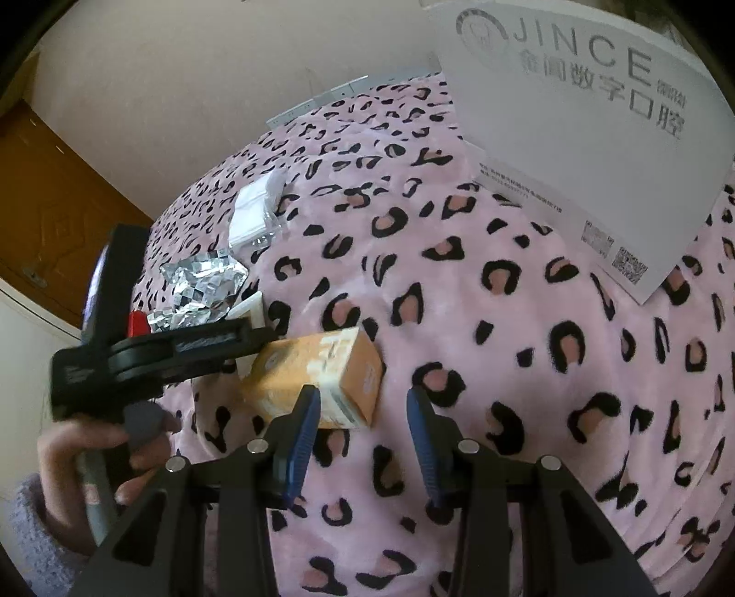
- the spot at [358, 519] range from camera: 14.8 cm
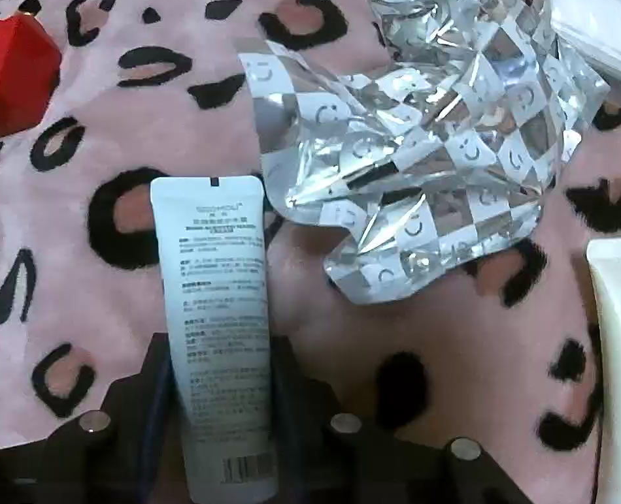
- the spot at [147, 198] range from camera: 12.8 cm
